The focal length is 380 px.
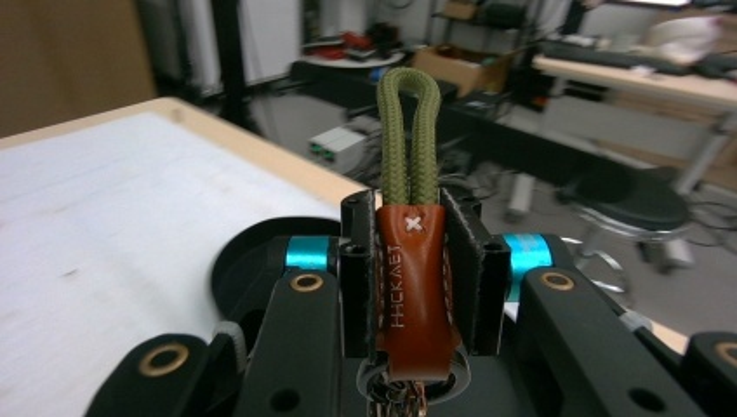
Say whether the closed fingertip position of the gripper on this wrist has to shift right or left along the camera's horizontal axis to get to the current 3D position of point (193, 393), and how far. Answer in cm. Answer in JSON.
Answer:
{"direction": "left", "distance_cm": 3.1}

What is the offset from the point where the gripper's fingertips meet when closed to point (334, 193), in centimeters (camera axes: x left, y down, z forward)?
(5.5, -2.6, 40.9)

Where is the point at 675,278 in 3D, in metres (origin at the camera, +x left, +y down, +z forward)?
(-1.126, 0.261, 1.374)

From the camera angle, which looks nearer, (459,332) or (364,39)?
(459,332)

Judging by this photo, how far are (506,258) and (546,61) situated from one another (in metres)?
1.322

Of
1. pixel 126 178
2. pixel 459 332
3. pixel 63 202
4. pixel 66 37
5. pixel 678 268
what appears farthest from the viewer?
pixel 66 37

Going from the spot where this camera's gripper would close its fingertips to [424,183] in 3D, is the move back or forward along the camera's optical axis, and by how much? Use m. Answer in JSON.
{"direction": "back", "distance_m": 0.020}

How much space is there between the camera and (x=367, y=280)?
74mm

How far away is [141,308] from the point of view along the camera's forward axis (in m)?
0.326

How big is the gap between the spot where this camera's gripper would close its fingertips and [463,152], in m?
0.138

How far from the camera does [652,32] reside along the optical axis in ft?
4.364

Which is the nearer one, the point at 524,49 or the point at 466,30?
the point at 524,49

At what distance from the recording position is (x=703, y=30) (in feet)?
4.006

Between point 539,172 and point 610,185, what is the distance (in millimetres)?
35

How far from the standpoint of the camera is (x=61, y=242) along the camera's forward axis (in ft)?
1.252

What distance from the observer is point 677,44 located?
4.087 feet

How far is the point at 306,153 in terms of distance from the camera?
1.930 meters

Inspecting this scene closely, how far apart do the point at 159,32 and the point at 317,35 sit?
1258mm

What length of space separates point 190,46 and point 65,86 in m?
0.781

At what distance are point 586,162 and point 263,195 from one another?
37.0 cm

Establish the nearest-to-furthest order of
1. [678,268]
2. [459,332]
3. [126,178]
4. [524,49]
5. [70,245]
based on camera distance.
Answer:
[459,332] → [70,245] → [126,178] → [678,268] → [524,49]

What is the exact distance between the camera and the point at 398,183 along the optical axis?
0.299ft

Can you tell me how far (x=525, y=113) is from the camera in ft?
8.751

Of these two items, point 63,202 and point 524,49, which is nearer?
point 63,202

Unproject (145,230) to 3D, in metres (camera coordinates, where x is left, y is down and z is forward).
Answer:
(0.241, 0.024, 0.406)

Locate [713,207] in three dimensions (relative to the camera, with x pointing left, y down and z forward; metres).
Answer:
(-1.650, -0.001, 1.792)

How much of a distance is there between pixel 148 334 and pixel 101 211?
19.9 cm
